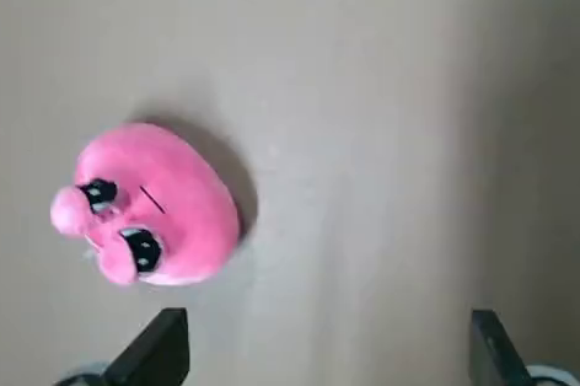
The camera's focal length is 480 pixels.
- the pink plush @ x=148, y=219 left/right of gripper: left
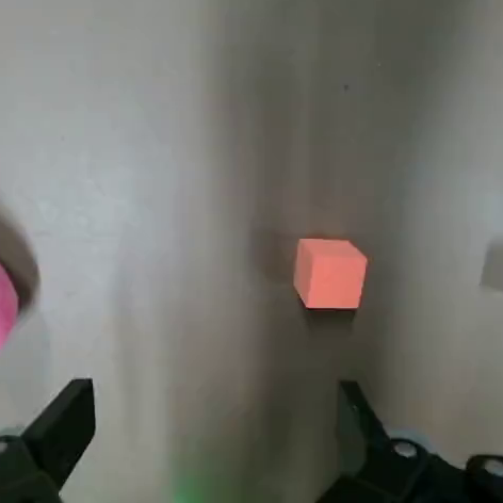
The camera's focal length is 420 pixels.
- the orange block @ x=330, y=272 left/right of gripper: right
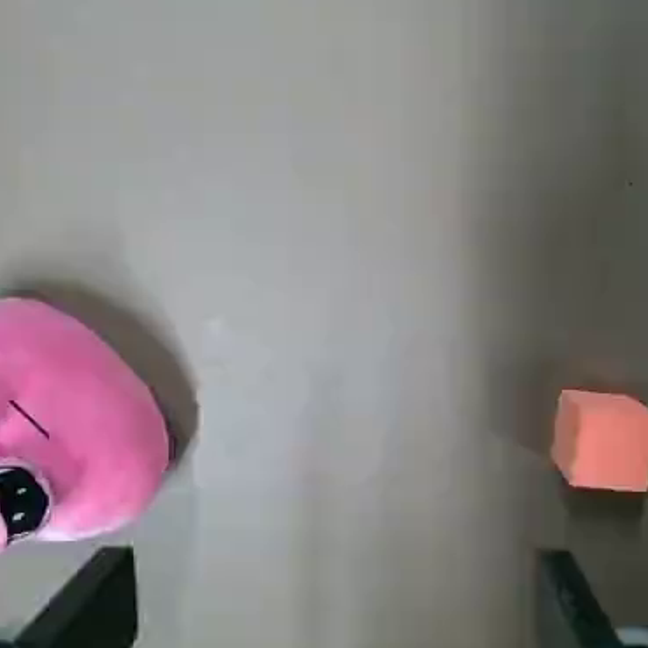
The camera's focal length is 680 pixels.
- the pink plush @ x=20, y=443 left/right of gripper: left
